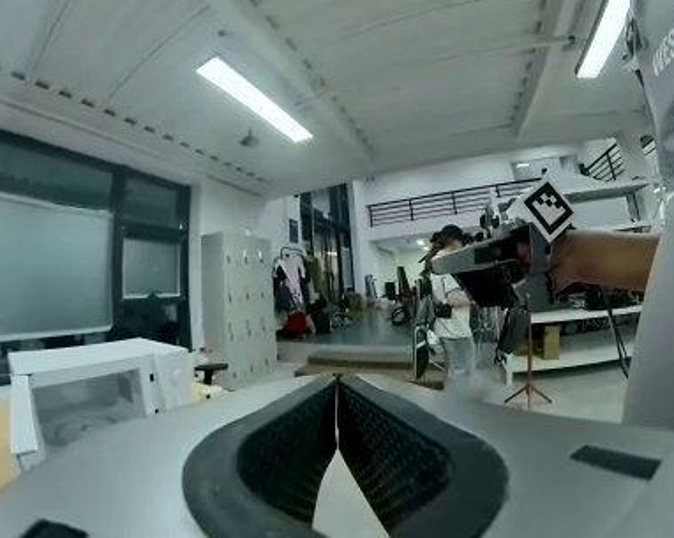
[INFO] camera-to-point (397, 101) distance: 2.30 metres
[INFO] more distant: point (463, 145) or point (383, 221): point (383, 221)
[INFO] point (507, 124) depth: 2.68 metres
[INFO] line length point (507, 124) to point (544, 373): 2.87 metres
